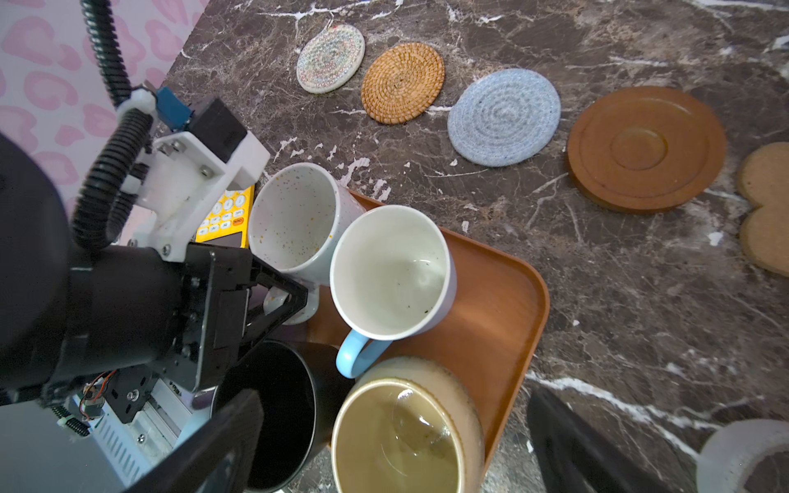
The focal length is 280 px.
Prompt: Which way and how far, horizontally and vertically, to line the fingers up with the cream-yellow cup located at column 407, row 438?
a. right: 0.01 meters, then down: 0.15 meters b. right: 0.01 meters, then up: 0.15 meters
Response: a. right: 0.01 meters, then down: 0.15 meters

Prompt: Are the gripper fingertips closer than 0.46 meters to the yellow calculator located at column 223, row 228?
a. Yes b. No
Response: a. Yes

Prompt: Sideways move to line up with the speckled white cup located at column 305, row 209, please.
a. right: 0.08 meters b. left: 0.08 meters
Response: b. left: 0.08 meters

Prompt: tcp to the speckled white cup located at column 305, row 209 along the approach axis, how far
a. 0.04 meters b. 0.10 meters c. 0.20 meters d. 0.43 meters
Response: c. 0.20 meters

Prompt: would 0.2 meters of forward travel leave the gripper short of the cream-yellow cup located at column 407, row 438
a. Yes b. No
Response: b. No

